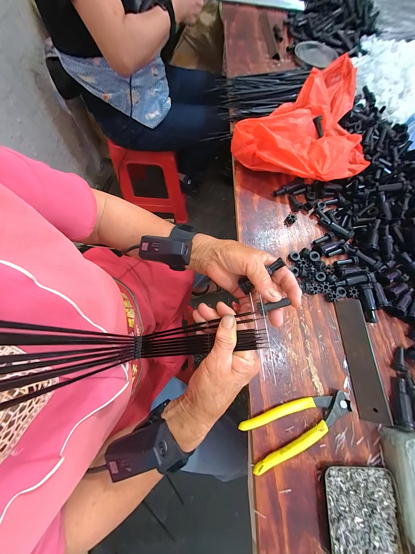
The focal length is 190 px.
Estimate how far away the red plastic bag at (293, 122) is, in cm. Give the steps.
Edges: (232, 136), (361, 136)
True size across the line of sight ~ 26.6 cm
Size in pixels = 361 - 232 = 129 px
Distance = focal length * true size / size in pixels = 190 * 26.6 / 129 = 39.2 cm
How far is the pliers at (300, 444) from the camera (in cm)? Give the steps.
Edges: (253, 473), (346, 393)
True size across the line of sight ~ 17.4 cm
Size in pixels = sqrt((346 - 253)**2 + (473 - 393)**2) = 123 px
Distance = focal length * true size / size in pixels = 190 * 17.4 / 123 = 26.9 cm
